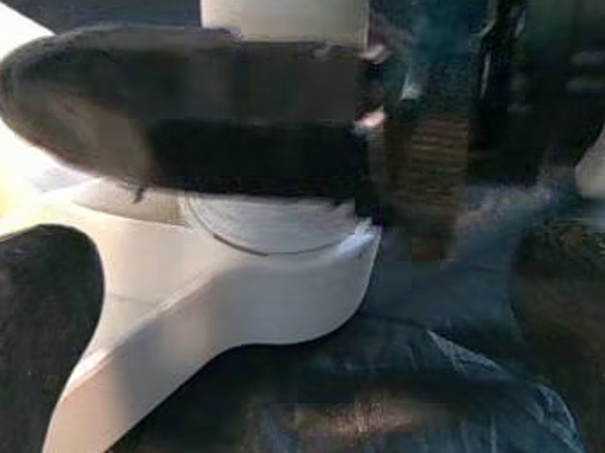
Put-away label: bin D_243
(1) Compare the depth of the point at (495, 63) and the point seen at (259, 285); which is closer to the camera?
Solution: point at (495, 63)
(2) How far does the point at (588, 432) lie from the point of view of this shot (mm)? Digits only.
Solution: 86
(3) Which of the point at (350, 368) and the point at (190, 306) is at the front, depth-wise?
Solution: point at (190, 306)
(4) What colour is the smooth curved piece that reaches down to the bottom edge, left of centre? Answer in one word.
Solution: White
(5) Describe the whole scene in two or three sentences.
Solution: A blurry close-up shows a long dark piece with a rounded end lying across a smooth white curved piece with a pale disc-like part. The right side is dark and bluish, with a brownish ridged strip. A dark, crinkled, shiny surface fills the bottom, and dark rounded shapes sit at the left and right edges.
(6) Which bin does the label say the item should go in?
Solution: Bin D_243
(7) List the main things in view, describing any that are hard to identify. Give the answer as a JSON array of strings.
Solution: ["long dark piece with a rounded end", "smooth white curved piece", "pale round disc-like part", "brownish ridged strip", "dark crinkled shiny surface"]
